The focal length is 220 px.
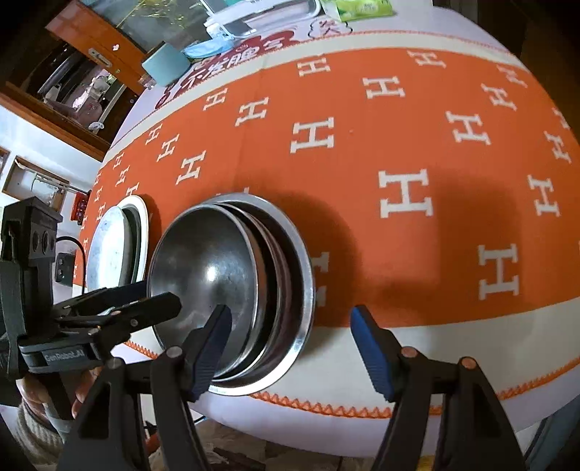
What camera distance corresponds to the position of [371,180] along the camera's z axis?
7.02 inches

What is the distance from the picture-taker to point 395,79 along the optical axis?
191 mm

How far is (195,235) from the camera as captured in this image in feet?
0.499

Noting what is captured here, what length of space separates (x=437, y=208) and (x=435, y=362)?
0.132 meters

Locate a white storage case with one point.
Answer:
(253, 11)

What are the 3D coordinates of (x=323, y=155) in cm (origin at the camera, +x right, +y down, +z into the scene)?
(3.2, -9.1, 20.0)

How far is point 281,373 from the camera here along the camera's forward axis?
11.8 centimetres

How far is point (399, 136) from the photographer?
17.7cm

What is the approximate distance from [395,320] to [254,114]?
11.22 inches

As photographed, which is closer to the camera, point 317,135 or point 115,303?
point 115,303

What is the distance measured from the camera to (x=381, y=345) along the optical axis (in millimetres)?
80

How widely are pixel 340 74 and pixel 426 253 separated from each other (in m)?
0.249

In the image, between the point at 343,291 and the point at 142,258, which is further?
the point at 142,258

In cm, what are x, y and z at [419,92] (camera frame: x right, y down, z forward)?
(14.9, -18.2, 17.7)

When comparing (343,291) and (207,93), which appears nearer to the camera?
(343,291)

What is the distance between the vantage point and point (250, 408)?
16.9 cm

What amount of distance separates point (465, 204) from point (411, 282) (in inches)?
3.38

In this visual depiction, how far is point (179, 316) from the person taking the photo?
0.501ft

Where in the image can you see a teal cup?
[167, 63]
